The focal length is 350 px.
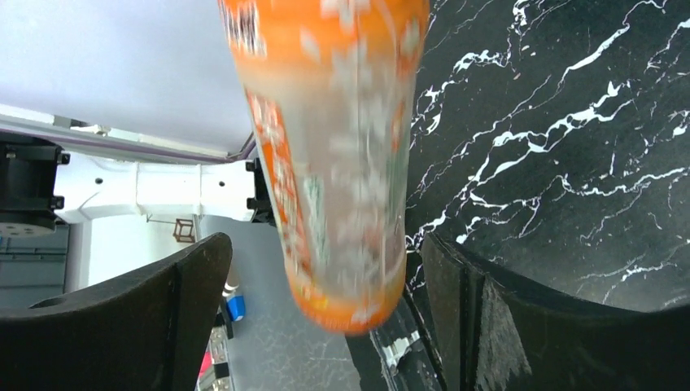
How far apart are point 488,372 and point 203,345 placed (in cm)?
9.0

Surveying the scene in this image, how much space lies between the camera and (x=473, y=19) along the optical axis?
39.6 centimetres

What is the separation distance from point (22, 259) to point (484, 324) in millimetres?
2964

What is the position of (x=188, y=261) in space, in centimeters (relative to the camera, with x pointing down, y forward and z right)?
(1.9, 10.8, -4.8)

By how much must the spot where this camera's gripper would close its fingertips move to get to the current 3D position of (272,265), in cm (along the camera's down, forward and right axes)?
(10.6, 50.8, -12.8)

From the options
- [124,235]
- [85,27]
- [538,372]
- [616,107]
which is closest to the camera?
[538,372]

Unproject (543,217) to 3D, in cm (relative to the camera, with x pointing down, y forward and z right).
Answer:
(1.6, 31.8, 17.9)

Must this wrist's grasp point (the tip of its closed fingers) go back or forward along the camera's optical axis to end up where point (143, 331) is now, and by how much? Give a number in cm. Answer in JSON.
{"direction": "back", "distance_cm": 6.6}

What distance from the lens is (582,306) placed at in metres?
0.069

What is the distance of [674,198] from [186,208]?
1.438ft

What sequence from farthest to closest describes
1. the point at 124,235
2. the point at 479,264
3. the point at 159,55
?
the point at 124,235, the point at 159,55, the point at 479,264

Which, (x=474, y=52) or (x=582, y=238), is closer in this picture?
(x=582, y=238)

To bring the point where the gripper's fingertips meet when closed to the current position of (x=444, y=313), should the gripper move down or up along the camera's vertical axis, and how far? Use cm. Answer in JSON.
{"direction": "down", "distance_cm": 2.1}

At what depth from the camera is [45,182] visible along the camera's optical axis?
340 millimetres

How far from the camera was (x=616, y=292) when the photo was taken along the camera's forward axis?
271mm

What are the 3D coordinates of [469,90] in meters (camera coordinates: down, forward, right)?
(-0.121, 0.389, 0.138)

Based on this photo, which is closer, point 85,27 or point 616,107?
point 616,107

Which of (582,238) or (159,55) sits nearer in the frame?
(582,238)

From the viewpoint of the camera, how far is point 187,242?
8.365ft

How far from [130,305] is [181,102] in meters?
0.688

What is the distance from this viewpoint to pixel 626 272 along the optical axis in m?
0.268

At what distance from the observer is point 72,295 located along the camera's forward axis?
82mm

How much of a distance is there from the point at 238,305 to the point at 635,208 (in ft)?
2.173

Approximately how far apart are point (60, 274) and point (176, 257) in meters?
2.851

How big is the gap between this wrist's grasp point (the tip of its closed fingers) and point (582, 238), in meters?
0.252

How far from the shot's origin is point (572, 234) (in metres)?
0.299

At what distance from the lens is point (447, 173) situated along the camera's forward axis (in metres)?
0.397
